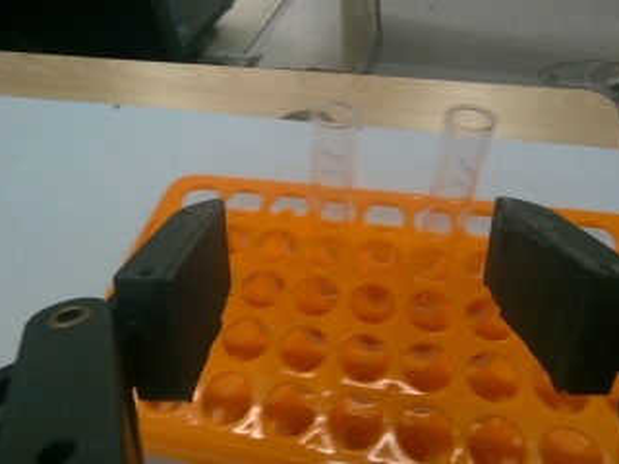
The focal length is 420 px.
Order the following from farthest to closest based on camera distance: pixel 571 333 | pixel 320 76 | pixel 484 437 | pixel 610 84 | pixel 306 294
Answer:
pixel 610 84, pixel 320 76, pixel 306 294, pixel 484 437, pixel 571 333

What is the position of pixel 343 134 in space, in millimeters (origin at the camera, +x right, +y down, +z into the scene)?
(11, -31, 131)

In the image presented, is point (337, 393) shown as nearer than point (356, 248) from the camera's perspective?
Yes

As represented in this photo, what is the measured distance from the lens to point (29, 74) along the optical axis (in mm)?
437

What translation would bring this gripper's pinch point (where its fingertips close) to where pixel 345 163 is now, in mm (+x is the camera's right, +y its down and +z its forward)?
(-2, -30, 30)

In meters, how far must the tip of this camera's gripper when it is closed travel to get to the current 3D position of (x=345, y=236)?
0.075

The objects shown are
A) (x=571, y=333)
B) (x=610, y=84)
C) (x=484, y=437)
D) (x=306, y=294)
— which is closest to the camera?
(x=571, y=333)

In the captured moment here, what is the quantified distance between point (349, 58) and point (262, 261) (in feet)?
4.840

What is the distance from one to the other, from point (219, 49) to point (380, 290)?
1.821 meters

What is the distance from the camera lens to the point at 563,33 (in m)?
1.679

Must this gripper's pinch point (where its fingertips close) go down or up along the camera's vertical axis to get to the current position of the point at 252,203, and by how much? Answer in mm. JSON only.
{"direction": "up", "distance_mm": 20}

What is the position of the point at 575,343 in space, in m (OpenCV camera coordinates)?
(0.048, 0.020, 0.073)

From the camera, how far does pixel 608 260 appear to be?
0.233 feet

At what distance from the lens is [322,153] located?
0.140 metres

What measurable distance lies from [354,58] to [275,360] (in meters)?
1.522

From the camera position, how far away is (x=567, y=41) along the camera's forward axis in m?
1.642

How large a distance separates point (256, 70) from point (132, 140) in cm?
14.9

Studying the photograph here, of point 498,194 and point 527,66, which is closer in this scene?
point 498,194

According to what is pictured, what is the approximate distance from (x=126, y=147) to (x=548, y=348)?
1.019 feet

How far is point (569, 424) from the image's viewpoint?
130 millimetres

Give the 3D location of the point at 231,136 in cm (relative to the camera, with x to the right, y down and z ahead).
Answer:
(-5.8, -7.1, 31.5)

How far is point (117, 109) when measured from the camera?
0.349 meters

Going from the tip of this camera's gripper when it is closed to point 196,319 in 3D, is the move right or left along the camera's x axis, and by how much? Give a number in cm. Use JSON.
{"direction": "left", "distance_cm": 3.6}

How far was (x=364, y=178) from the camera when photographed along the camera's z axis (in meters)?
0.276

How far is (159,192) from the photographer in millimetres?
284

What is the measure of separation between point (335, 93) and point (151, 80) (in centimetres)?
18.2

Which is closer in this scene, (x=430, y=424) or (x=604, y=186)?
(x=430, y=424)
